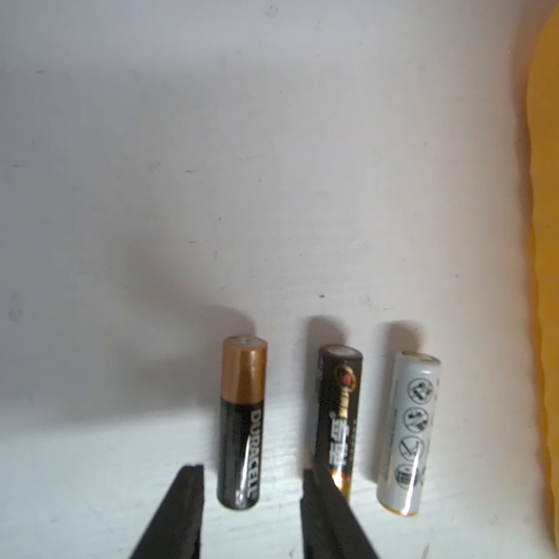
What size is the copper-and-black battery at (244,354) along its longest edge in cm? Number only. 5.1
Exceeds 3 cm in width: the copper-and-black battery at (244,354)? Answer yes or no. no
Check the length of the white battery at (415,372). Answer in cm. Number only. 5.0
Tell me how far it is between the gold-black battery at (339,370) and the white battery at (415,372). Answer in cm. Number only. 2.5
